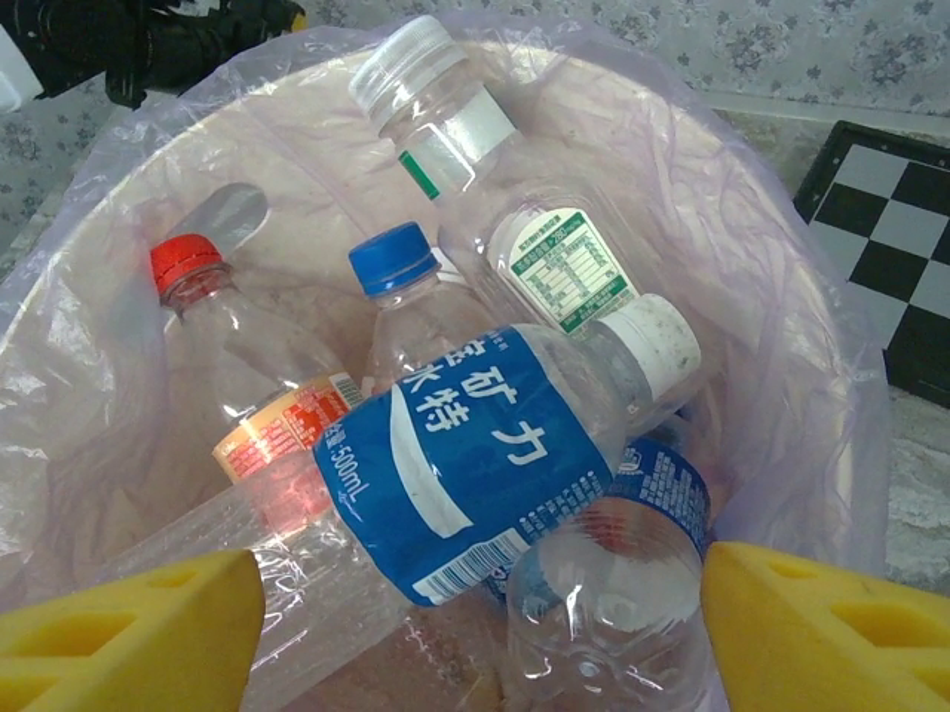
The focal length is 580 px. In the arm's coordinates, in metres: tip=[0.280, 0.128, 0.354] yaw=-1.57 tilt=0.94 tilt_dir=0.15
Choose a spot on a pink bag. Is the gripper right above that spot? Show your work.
Pink bag: pixel (802, 341)
Going straight down, the gripper lands at: (543, 611)
Gap right in the picture ≈ 0.072 m
Gap up in the picture ≈ 0.056 m
Picture right, in the arm's axes = (cos(yaw), sin(yaw)) = (cos(-1.57), sin(-1.57)) = (0.001, -1.000)
Picture up, in the arm's axes = (-sin(yaw), cos(yaw)) = (1.000, 0.001)
Move = gap right × picture right + gap up × picture up = 0.072 × (0.001, -1.000) + 0.056 × (1.000, 0.001) = (0.056, -0.072) m
New position = tip + move = (0.280, 0.128) + (0.056, -0.072) = (0.336, 0.056) m
Distance to move = √(0.056² + (-0.072)²) = 0.091 m
Lined up (within 0.02 m)? 0.091 ≥ 0.02, so no
